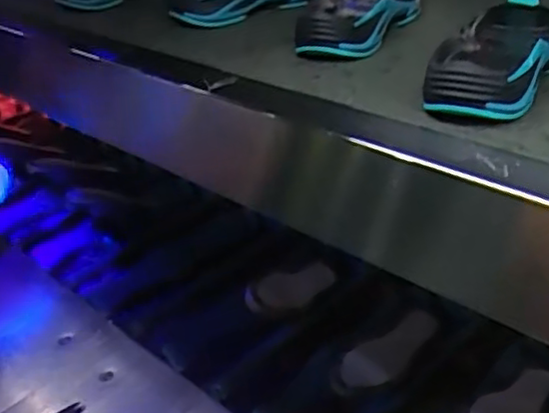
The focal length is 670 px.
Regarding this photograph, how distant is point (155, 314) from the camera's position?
3.831 ft

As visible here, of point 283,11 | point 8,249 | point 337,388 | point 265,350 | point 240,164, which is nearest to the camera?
point 240,164

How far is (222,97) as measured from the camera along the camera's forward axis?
53.7 centimetres

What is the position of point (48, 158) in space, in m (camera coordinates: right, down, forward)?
(-0.462, -0.097, 1.397)

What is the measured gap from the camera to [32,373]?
92.5 cm

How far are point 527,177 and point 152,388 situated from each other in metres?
0.622

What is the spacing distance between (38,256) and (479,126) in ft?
3.375

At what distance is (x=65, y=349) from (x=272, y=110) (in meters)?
0.587

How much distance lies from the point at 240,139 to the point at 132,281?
0.739 m

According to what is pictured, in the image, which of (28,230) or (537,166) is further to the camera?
(28,230)

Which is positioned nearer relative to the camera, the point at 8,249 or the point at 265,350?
the point at 265,350

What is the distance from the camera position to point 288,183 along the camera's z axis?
0.523 m

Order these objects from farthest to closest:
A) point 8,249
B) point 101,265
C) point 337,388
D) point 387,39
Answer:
point 101,265
point 8,249
point 337,388
point 387,39

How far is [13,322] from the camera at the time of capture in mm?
1001

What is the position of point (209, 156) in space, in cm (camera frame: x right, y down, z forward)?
(-5.4, -4.2, 56.4)

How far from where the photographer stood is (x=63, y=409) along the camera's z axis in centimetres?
83.0

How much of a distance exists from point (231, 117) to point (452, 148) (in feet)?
0.607

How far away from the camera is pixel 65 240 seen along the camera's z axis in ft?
4.102

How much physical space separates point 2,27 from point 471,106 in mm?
571

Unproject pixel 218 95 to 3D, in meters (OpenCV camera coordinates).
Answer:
(-0.045, -0.088, 0.539)

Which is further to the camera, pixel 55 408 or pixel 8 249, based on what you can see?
pixel 8 249

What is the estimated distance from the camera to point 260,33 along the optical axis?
696 millimetres

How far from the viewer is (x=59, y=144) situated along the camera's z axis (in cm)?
159.5
